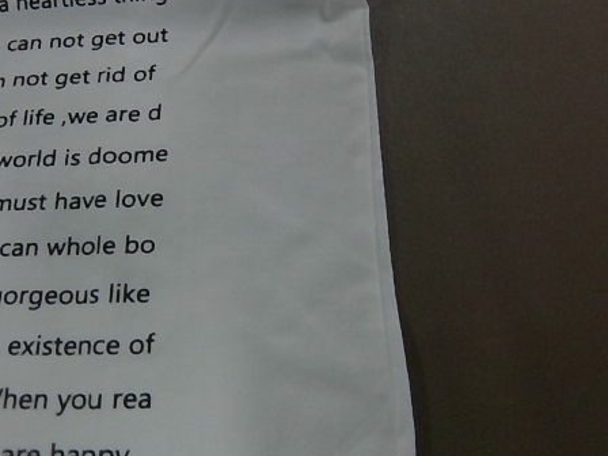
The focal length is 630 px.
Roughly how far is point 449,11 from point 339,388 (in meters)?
0.189

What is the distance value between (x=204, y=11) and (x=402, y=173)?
133mm

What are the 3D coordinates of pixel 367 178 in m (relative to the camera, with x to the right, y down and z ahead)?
(0.029, -0.023, 0.288)

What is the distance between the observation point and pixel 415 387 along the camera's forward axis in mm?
264

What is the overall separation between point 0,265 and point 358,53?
0.198 metres

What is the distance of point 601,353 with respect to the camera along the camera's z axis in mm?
265

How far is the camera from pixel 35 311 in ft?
0.911

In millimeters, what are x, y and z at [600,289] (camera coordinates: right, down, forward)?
(123, 25, 272)

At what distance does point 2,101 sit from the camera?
306mm

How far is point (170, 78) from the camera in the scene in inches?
12.09

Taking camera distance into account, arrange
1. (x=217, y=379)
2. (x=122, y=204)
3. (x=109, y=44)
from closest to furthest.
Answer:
1. (x=217, y=379)
2. (x=122, y=204)
3. (x=109, y=44)

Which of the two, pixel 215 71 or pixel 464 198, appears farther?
pixel 215 71

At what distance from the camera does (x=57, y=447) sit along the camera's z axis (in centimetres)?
26.2

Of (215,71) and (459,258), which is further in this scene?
(215,71)

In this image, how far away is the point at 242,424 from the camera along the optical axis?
262 mm

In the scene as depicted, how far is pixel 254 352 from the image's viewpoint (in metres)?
0.269

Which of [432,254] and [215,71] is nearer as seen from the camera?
[432,254]

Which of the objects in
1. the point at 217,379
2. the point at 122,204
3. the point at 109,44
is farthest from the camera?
the point at 109,44

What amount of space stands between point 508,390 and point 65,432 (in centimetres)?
18.3

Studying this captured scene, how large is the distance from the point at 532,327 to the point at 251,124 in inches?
6.01

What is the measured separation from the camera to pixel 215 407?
0.866 ft

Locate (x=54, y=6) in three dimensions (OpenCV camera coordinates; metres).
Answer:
(-0.131, -0.117, 0.316)

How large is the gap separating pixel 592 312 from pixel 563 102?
96 mm
